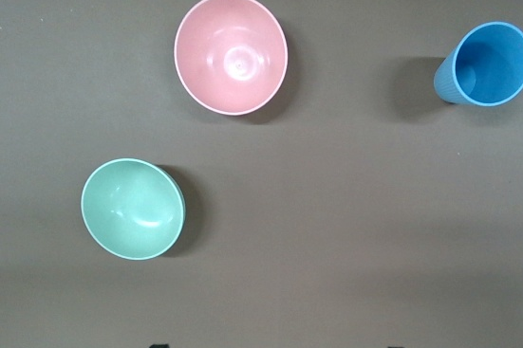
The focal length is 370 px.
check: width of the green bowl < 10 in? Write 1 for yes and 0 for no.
1
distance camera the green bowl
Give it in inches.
Maybe 20.5 in.
